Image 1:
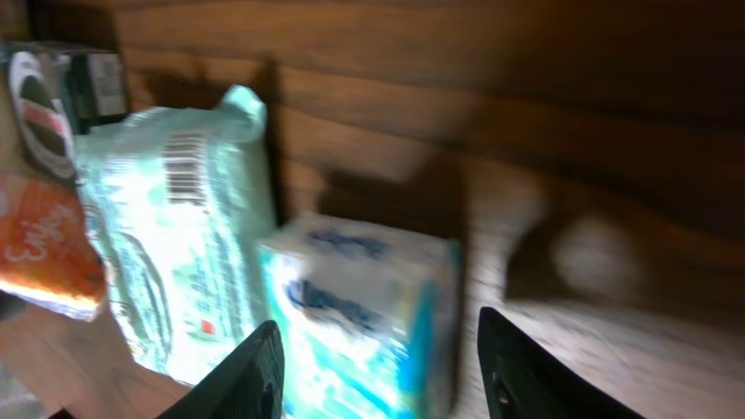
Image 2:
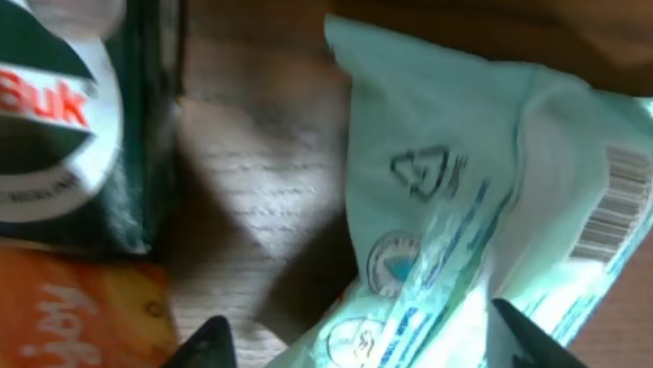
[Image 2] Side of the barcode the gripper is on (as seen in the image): left
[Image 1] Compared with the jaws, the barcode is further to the left in the image.
